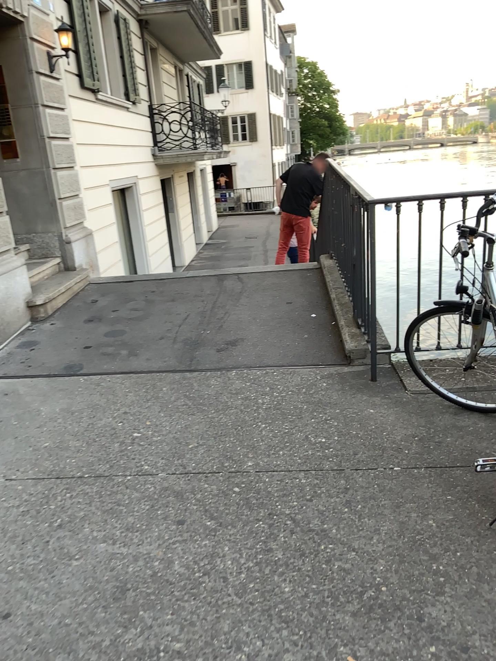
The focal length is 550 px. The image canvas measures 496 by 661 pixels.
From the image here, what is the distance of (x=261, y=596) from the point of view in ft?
6.00

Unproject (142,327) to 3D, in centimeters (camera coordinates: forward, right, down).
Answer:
(464, -90, -1)

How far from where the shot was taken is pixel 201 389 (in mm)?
3521

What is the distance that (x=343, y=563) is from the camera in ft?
6.41

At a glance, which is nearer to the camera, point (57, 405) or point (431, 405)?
point (431, 405)

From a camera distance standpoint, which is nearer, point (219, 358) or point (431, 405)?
point (431, 405)

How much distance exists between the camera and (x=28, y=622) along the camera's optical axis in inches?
70.6

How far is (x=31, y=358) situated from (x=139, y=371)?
96 cm

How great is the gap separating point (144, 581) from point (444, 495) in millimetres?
1247

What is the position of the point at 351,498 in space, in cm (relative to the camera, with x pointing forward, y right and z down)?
(232, 43, 72)

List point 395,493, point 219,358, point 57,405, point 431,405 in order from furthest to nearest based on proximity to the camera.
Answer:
1. point 219,358
2. point 57,405
3. point 431,405
4. point 395,493

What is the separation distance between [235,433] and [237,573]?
40.5 inches

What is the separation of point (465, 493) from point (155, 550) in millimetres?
1284

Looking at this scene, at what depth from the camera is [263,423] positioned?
302 cm

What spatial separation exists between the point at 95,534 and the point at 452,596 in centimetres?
133

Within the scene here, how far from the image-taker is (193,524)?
221cm

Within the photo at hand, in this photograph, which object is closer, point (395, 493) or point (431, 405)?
point (395, 493)

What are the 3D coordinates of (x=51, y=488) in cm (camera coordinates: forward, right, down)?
(252, -90, 73)

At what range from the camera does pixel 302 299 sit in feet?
16.4

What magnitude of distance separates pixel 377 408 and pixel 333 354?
2.99 feet

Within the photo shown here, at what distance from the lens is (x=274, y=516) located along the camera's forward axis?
223 cm

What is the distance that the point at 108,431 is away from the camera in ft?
9.91

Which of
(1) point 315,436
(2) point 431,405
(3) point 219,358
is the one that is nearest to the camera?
(1) point 315,436
